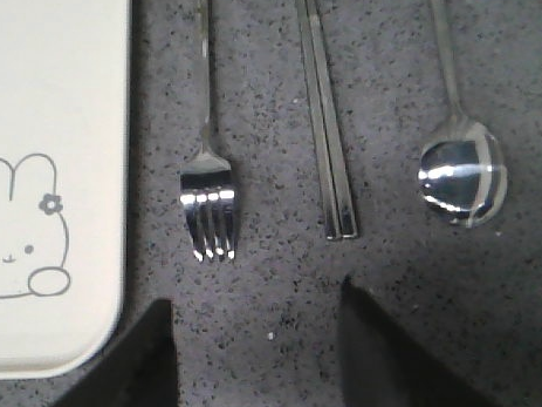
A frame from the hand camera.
Input: Which border of the frame, right or left, lies nearest the spoon at (462, 176)?
Output: Right
Input: Which side, left or right, should the arm veer to deliberately nudge the spoon at (462, 176)?
Output: Right
